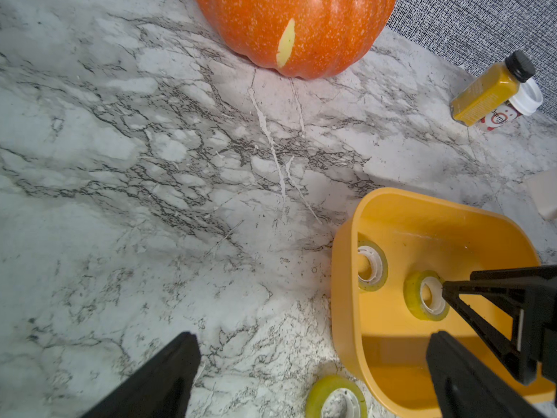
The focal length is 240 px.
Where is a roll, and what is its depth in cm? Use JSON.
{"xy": [334, 384], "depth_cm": 19.2}
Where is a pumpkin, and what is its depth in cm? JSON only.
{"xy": [302, 31], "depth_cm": 21.5}
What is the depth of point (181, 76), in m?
0.24
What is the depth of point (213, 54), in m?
0.27
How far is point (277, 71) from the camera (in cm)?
29.2
